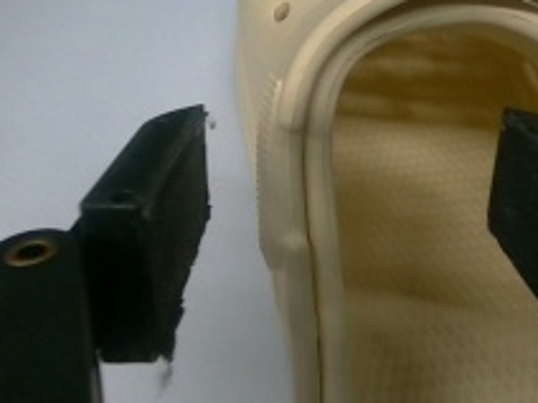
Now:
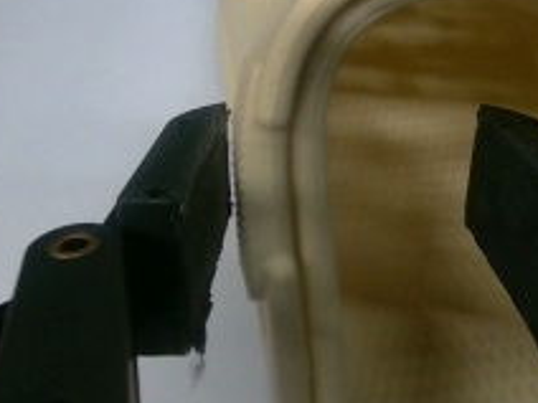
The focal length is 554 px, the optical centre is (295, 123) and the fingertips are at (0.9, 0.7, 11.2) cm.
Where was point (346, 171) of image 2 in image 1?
[347, 183]
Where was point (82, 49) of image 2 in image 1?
[111, 76]
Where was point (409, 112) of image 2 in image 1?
[405, 133]
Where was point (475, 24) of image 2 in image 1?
[464, 58]
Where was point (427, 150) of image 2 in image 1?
[424, 166]
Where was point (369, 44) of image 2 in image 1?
[369, 74]
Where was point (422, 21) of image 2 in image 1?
[417, 55]
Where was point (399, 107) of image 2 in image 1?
[396, 129]
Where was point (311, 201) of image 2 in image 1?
[320, 190]
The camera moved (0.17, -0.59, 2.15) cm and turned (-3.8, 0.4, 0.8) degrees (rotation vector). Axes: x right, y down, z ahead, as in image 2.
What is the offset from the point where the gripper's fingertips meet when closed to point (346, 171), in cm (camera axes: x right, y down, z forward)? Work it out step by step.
In image 1: (347, 183)
Lens distortion: small
With the camera's turn undone = (347, 183) rotated by (3.8, -0.4, -0.8) degrees = (343, 145)
Parallax in y = 145 − 171 = -26 px
Pixels from centre = 145 − 123 = 22 px
Depth = (focal length × move down − pixels from centre × move ahead) / parallax = (554 × (-0.59) − 22 × 2.15) / (-26) = (-326.86 − 47.3) / (-26) = -374.16 / (-26) = 14.4 cm
Right of the camera = (x − centre x) × depth / focal length = (346 − 295) × 14.4 / 554 = 1.3 cm
Down from the camera = (y − centre y) × depth / focal length = (171 − 123) × 14.4 / 554 = 1.2 cm
Offset = (right, down, depth) − fingertips = (1.3, 1.2, 14.4) − (0.9, 0.7, 11.2) = (0.4, 0.5, 3.2) cm
Is that point where the fingertips would close? no
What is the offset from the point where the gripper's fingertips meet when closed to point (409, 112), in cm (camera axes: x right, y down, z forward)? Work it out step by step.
In image 1: (405, 133)
Lens distortion: small
With the camera's turn undone = (405, 133) rotated by (3.8, -0.4, -0.8) degrees = (401, 95)
Parallax in y = 95 − 112 = -17 px
Pixels from centre = 95 − 123 = -28 px
Depth = (focal length × move down − pixels from centre × move ahead) / parallax = (554 × (-0.59) − (-28) × 2.15) / (-17) = (-326.86 − (-60.2)) / (-17) = -266.66 / (-17) = 15.7 cm
Right of the camera = (x − centre x) × depth / focal length = (409 − 295) × 15.7 / 554 = 3.2 cm
Down from the camera = (y − centre y) × depth / focal length = (112 − 123) × 15.7 / 554 = -0.3 cm
Offset = (right, down, depth) − fingertips = (3.2, -0.3, 15.7) − (0.9, 0.7, 11.2) = (2.3, -1.0, 4.5) cm
Is that point where the fingertips would close? no
